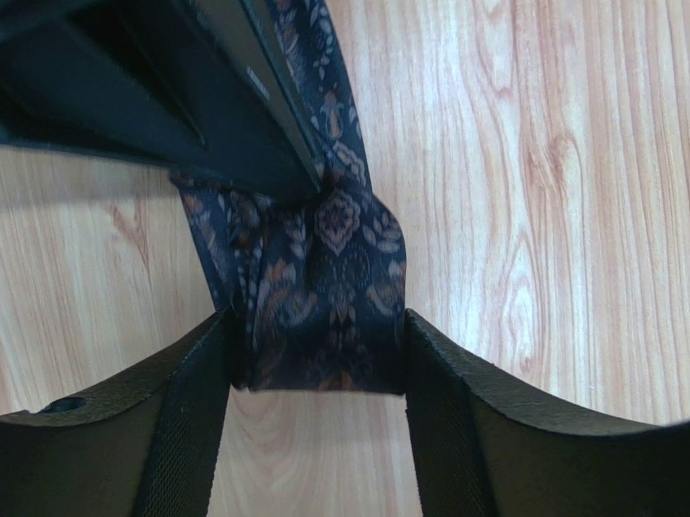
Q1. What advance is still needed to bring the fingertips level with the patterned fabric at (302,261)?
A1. 6 mm.

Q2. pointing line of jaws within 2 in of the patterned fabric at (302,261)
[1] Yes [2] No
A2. [1]

